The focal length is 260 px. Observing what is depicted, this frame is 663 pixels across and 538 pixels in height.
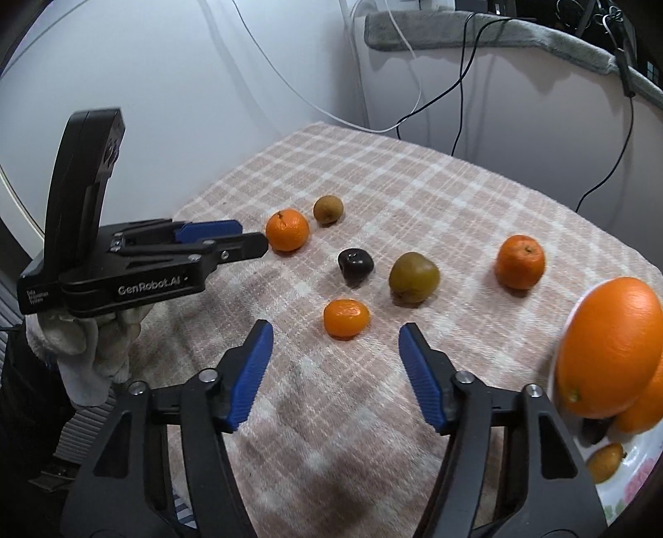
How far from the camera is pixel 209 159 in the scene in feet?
1.068

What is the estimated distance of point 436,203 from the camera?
0.721 ft

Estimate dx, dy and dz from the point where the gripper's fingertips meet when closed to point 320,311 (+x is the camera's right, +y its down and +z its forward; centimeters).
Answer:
(-1.0, -0.2, 4.6)

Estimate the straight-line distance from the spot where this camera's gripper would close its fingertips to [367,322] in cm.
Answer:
3.3

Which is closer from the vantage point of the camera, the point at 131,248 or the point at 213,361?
the point at 131,248

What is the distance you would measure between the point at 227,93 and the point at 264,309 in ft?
1.045

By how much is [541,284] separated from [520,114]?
297mm

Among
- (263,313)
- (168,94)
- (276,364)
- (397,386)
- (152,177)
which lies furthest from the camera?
(152,177)

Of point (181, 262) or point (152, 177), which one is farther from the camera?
point (152, 177)

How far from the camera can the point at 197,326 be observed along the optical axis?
0.182m

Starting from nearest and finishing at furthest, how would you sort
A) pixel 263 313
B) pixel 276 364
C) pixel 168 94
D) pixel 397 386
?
pixel 397 386 < pixel 276 364 < pixel 263 313 < pixel 168 94

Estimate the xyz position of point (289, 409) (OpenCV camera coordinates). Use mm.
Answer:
(-27, 89, 133)

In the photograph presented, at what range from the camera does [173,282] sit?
0.104 meters

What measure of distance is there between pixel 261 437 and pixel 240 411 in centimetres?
8.2

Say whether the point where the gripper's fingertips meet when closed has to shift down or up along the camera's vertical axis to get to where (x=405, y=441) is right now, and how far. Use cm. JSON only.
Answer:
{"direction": "down", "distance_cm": 6.1}

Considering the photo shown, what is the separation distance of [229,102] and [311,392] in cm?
37.9

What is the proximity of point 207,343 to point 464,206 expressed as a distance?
0.249 m

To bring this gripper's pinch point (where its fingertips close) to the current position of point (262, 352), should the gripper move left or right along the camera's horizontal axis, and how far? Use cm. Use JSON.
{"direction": "left", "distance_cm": 3.1}

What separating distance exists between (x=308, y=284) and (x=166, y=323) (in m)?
0.138

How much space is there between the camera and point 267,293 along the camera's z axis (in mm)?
191

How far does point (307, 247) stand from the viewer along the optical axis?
8.58 inches

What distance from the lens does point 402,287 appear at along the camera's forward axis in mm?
154

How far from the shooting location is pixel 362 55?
38.2 cm

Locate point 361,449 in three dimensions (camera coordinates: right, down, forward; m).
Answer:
(0.015, 0.103, 0.111)

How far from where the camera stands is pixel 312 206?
9.95 inches

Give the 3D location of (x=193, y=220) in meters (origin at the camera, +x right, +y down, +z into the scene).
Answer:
(-0.178, -0.051, 0.285)

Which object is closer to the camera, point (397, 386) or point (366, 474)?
point (366, 474)
